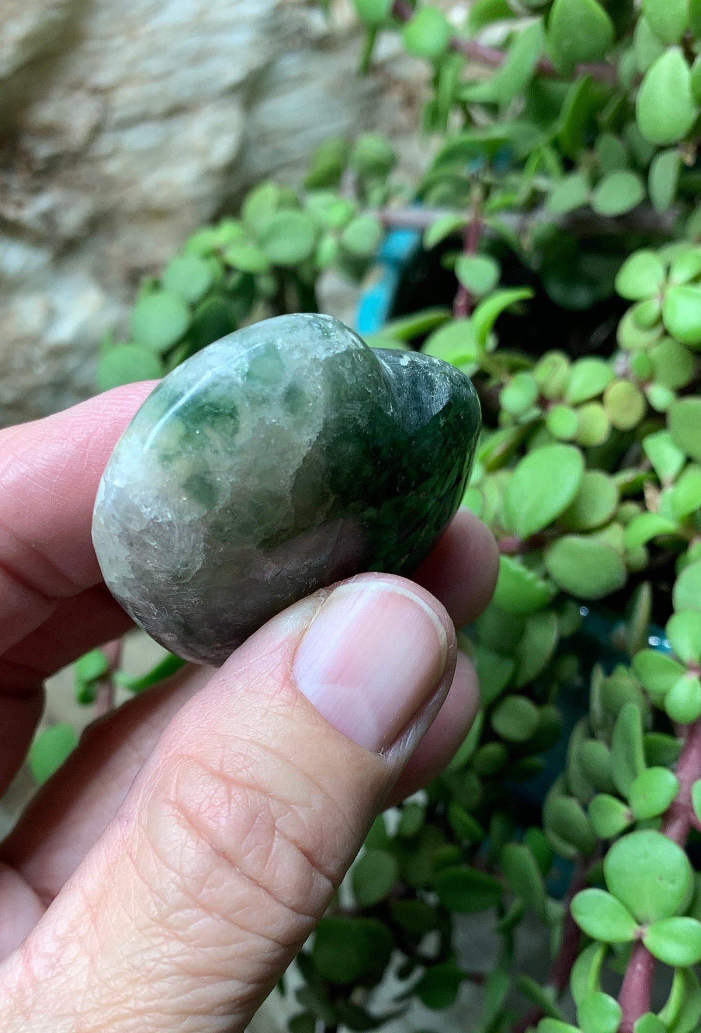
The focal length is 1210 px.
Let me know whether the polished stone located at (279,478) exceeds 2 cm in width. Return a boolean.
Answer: true
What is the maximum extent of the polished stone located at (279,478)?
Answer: About 4.7 cm, I think.
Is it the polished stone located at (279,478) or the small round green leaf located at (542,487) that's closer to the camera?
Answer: Pretty sure it's the polished stone.
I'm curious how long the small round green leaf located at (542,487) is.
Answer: It's about 1.5 cm long.
